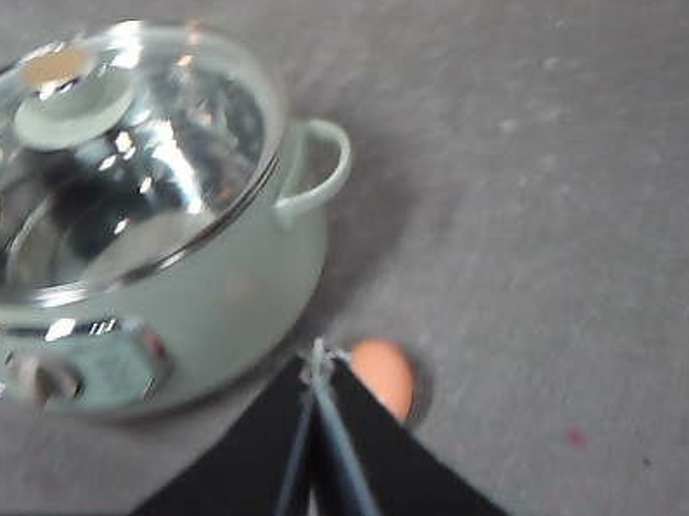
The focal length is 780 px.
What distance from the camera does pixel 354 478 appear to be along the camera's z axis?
0.092m

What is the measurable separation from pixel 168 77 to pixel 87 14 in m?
0.383

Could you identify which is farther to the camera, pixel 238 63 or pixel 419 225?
pixel 419 225

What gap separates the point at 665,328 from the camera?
475 mm

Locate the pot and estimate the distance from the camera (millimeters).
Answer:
(224, 283), 418 millimeters

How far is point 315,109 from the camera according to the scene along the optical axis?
2.154 ft

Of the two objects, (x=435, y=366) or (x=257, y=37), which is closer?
(x=435, y=366)

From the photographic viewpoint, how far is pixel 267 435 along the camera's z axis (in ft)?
0.323

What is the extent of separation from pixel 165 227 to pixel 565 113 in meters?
0.317

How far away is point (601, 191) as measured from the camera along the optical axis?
21.62 inches

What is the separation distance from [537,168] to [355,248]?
5.78 inches

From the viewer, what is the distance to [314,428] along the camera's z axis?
11.2 centimetres

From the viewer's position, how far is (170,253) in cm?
39.2

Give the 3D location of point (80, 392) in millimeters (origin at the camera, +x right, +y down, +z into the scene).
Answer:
(-141, 72, 419)

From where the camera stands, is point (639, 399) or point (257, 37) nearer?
point (639, 399)

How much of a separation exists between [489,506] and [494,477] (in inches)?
14.48

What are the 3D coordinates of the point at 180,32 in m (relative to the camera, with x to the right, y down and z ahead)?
(-0.105, -0.145, 0.491)

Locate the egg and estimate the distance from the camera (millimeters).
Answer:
(385, 374), 443 millimeters

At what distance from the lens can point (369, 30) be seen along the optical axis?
717 mm
